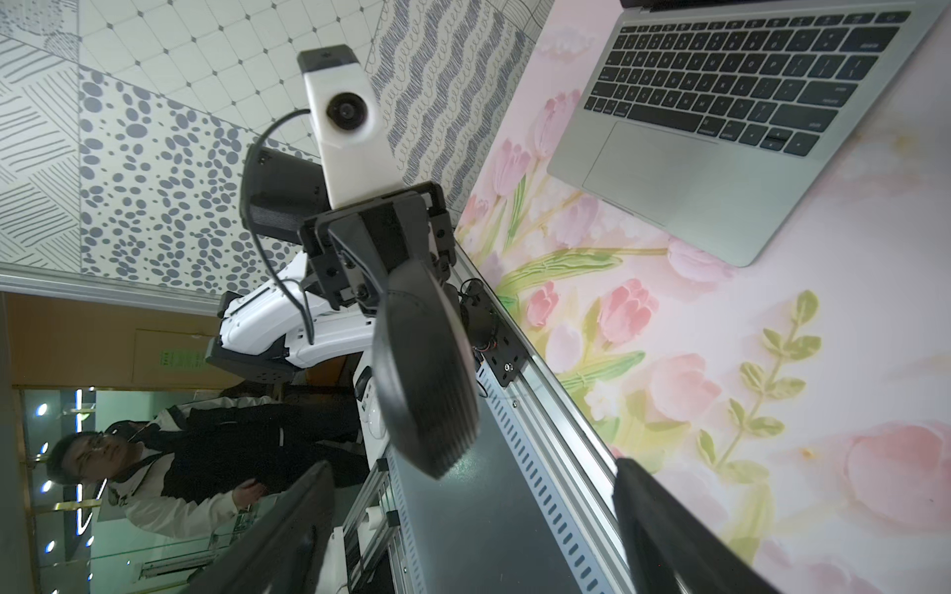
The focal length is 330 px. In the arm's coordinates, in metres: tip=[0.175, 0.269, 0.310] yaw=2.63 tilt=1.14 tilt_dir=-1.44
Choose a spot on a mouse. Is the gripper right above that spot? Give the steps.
Mouse: pixel (422, 369)
Where the gripper would land: (772, 444)
Gap right in the image ~ -0.007 m
Gap up in the image ~ 0.028 m
Image right, in the arm's axes = (cos(yaw), sin(yaw)) = (cos(2.63), sin(2.63)) = (-0.872, 0.490)
Image up, in the arm's axes = (-sin(yaw), cos(yaw)) = (-0.490, -0.872)
Move = gap right * image right + gap up * image up = -0.007 * (-0.872, 0.490) + 0.028 * (-0.490, -0.872) = (-0.008, -0.028) m
Goal = tip + move = (0.175, 0.269) + (-0.008, -0.028) = (0.167, 0.241) m
Distance to move = sqrt((-0.008)**2 + (-0.028)**2) = 0.029 m
Lined up (within 0.02 m)? 0.029 >= 0.02, so no
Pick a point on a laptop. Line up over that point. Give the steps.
Laptop: pixel (710, 170)
Where the gripper would land: (772, 444)
Gap right in the image ~ 0.011 m, ignoring height (the point only appears left of the landing spot because of the viewpoint)
Gap up in the image ~ 0.236 m
Image right, in the arm's axes = (cos(yaw), sin(yaw)) = (cos(2.63), sin(2.63)) = (-0.872, 0.490)
Image up, in the arm's axes = (-sin(yaw), cos(yaw)) = (-0.490, -0.872)
Move = gap right * image right + gap up * image up = 0.011 * (-0.872, 0.490) + 0.236 * (-0.490, -0.872) = (-0.125, -0.200) m
Goal = tip + move = (0.175, 0.269) + (-0.125, -0.200) = (0.050, 0.069) m
Distance to move = sqrt((-0.125)**2 + (-0.200)**2) = 0.236 m
Lined up before the move (within 0.02 m)? 0.236 >= 0.02, so no
